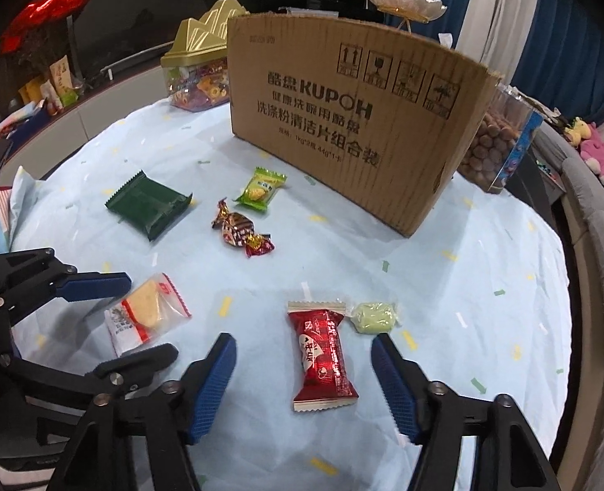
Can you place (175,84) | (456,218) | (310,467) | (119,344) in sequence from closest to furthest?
1. (310,467)
2. (119,344)
3. (456,218)
4. (175,84)

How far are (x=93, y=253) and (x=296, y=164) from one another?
8.18 inches

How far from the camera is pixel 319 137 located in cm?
19.8

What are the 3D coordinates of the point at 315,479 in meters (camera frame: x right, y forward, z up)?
(0.007, 0.092, -0.123)

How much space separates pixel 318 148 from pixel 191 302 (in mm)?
157

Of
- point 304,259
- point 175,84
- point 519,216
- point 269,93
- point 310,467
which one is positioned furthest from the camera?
point 175,84

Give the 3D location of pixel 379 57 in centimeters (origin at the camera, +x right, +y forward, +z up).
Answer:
(4.6, 11.9, 11.6)

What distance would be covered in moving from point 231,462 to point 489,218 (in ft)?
1.062

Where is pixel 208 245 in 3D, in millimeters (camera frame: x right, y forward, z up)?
(-70, 182, 1)

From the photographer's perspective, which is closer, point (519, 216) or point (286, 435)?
point (286, 435)

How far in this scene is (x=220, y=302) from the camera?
155 millimetres

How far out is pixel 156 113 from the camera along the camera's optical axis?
0.340m

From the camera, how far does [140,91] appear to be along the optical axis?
86.7 centimetres

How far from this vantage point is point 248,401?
0.119 meters

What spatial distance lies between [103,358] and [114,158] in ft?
0.863

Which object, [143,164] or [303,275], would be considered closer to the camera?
[303,275]

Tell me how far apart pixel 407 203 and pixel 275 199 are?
108 millimetres

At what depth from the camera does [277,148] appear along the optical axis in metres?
0.244

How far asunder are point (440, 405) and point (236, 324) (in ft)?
0.396

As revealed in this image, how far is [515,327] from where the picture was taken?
0.500 ft

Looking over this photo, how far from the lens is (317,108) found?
17.9 cm

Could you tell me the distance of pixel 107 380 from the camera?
0.078 metres

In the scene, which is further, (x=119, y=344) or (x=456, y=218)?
(x=456, y=218)
